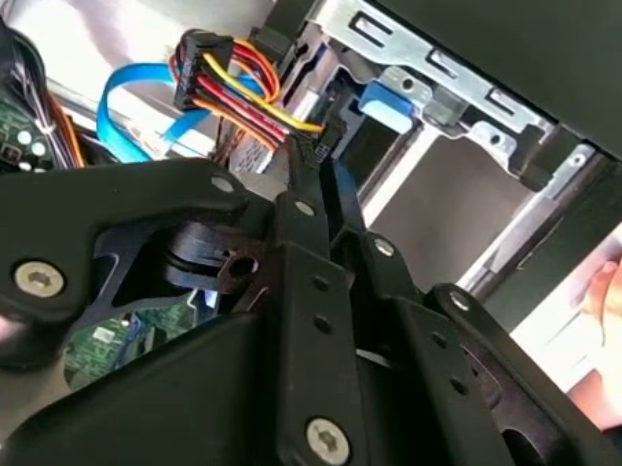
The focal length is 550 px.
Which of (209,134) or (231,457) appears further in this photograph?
(209,134)

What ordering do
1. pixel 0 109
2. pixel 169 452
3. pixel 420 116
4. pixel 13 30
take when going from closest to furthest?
1. pixel 169 452
2. pixel 420 116
3. pixel 13 30
4. pixel 0 109

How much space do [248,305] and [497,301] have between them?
117 millimetres

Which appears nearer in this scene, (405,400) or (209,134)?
(405,400)

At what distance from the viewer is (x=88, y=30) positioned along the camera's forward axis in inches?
11.51

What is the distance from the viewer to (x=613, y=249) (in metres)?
0.411

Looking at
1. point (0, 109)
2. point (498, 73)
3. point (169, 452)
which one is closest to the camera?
point (169, 452)

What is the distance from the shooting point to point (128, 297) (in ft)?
0.344

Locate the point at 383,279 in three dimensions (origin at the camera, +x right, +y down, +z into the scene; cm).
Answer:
(1.5, 1.0, 11.9)

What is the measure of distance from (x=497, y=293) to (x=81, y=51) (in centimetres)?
25.3

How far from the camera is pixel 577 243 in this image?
0.183 m

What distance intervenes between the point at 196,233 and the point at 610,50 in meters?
0.122

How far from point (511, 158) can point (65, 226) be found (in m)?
0.144

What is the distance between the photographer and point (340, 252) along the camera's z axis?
0.134 m

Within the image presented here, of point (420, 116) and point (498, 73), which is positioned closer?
point (498, 73)

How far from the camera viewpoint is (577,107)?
0.158m

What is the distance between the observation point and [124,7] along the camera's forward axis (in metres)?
0.288

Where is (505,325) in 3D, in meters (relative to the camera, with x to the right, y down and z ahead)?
(0.068, 0.032, 0.198)

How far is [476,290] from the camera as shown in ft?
0.640

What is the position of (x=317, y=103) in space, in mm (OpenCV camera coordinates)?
(2, -42, 177)

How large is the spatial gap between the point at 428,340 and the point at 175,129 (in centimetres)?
19.9

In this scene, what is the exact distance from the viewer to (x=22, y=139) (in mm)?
295
